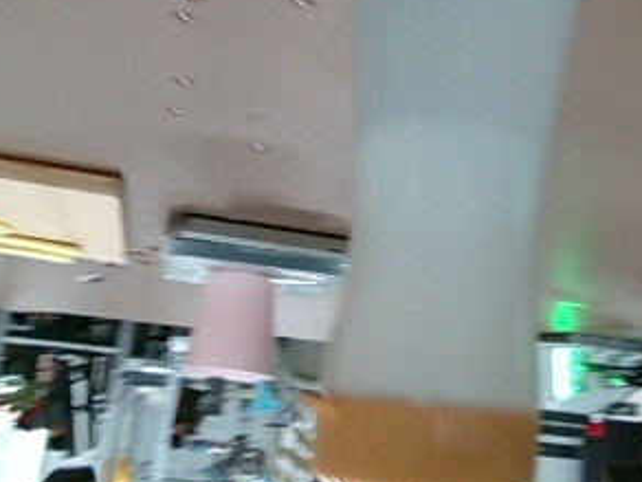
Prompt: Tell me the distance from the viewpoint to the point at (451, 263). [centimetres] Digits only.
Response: 18.7

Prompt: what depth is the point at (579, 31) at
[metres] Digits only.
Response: 0.306

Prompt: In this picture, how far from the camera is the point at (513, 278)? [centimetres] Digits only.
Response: 19.2

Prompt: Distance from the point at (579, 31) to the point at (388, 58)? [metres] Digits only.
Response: 0.133

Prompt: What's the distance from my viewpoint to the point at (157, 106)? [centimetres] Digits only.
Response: 45.4

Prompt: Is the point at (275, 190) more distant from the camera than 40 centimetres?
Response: Yes.

